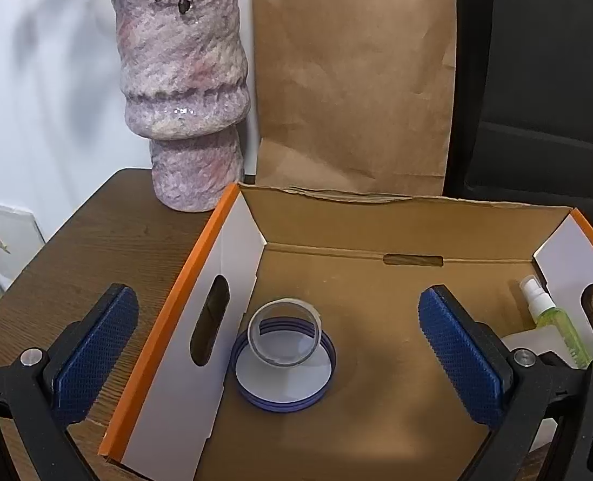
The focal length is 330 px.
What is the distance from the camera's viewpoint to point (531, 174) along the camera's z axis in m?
0.261

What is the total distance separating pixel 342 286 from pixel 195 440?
16.5 centimetres

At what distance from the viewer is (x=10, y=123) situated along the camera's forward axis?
0.423 metres

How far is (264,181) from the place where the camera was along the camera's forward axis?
0.356 m

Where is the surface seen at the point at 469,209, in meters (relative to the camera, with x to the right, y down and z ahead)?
(0.145, -0.021, 0.252)

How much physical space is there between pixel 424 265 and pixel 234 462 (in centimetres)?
22.1

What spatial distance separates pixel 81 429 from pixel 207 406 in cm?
9.3

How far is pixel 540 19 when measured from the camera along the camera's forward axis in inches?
6.88

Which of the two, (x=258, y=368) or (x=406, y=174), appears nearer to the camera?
(x=258, y=368)

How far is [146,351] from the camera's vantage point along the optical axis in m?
0.143

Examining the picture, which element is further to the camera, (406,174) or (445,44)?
(406,174)

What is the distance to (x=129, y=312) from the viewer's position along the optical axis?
10.0cm

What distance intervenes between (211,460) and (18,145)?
636mm

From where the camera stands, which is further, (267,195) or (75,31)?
(75,31)

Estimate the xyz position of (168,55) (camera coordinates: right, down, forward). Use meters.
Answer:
(-0.104, -0.147, 0.224)

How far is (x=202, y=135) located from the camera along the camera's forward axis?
0.974 feet

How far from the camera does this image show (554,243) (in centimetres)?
25.3
